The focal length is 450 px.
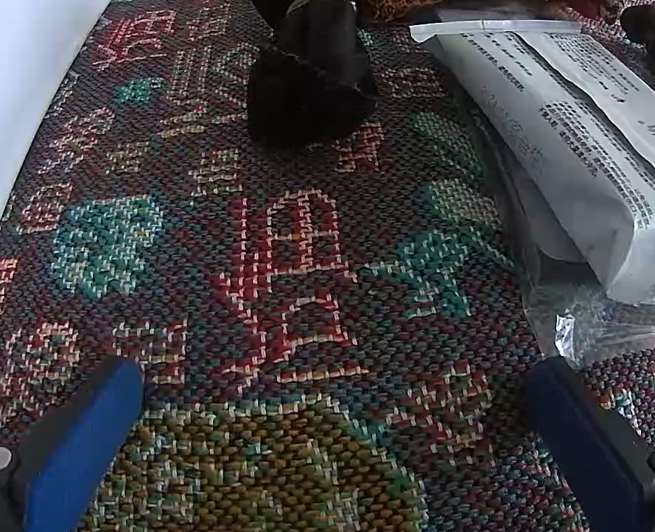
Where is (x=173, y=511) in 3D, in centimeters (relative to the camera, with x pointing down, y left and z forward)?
(6.0, 3.7, 9.4)

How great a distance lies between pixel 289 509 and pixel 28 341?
9.0 centimetres

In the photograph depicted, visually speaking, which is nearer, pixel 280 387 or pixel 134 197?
pixel 280 387

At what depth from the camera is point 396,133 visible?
16.0 cm

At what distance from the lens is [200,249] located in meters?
0.13

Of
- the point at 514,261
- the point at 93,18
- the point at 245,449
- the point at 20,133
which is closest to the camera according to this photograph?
the point at 245,449

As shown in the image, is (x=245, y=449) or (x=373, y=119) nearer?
(x=245, y=449)

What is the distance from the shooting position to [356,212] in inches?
5.56

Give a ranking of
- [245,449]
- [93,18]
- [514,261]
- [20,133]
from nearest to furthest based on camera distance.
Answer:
[245,449]
[514,261]
[20,133]
[93,18]

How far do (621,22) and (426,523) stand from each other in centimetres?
27.5

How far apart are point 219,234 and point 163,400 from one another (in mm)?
53

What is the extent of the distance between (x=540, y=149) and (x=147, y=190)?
126 mm

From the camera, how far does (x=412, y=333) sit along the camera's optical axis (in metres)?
0.12

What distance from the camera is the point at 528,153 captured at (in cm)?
12.1

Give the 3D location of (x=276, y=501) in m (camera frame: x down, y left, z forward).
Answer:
(0.056, 0.012, 0.097)

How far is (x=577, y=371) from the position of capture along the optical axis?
11.0cm

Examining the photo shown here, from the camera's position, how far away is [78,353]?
0.12 m

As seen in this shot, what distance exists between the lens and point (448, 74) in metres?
0.18

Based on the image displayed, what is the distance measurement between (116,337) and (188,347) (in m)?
0.02

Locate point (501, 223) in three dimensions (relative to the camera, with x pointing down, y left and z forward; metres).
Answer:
(-0.013, -0.056, 0.138)

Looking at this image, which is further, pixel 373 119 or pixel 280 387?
pixel 373 119

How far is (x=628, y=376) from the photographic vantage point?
108mm

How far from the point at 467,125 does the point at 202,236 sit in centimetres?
10.6
